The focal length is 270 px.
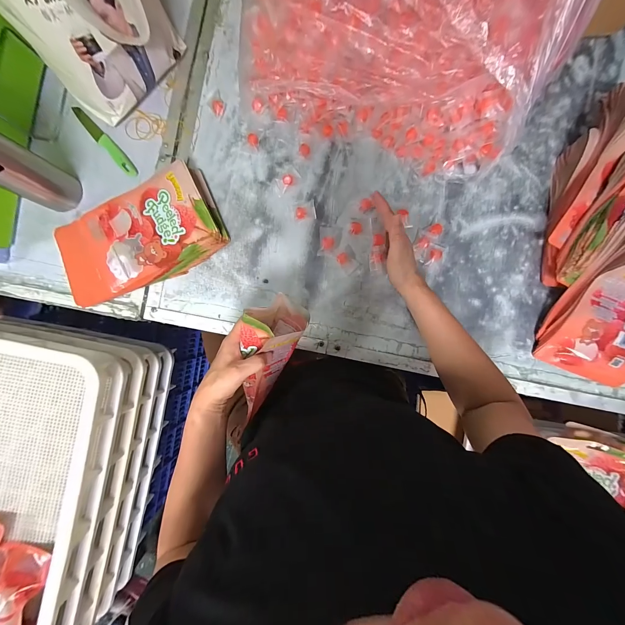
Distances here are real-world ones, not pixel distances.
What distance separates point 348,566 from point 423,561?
0.345ft

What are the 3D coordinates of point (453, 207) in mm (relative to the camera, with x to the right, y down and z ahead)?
(264, -197, 509)

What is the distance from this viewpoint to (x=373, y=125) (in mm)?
502

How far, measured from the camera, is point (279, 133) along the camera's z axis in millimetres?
523

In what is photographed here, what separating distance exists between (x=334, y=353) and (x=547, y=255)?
1.389 ft

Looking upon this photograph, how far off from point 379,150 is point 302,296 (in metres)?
0.315

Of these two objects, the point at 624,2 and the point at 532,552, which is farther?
the point at 624,2

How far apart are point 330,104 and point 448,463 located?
64.1 centimetres

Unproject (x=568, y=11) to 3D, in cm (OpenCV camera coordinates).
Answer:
(35.3, -41.4, 37.2)

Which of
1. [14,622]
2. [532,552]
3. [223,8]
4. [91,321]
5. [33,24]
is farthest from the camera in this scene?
[91,321]

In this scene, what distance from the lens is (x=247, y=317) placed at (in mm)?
368

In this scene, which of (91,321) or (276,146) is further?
(91,321)

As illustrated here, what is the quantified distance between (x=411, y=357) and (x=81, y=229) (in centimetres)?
66.0

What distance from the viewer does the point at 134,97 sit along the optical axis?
0.499 meters

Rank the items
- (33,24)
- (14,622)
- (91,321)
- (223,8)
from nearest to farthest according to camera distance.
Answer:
(33,24) → (14,622) → (223,8) → (91,321)

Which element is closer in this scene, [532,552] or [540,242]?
[532,552]

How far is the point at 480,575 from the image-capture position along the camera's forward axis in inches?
13.20

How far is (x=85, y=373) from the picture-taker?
1.466 ft

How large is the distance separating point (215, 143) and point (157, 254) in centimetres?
24.5

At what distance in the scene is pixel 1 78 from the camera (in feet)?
1.568

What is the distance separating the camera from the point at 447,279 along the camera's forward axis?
506 mm

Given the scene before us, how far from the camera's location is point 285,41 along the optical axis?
456 mm

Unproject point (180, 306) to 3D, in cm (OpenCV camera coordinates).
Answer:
(-25.7, -1.2, 52.6)
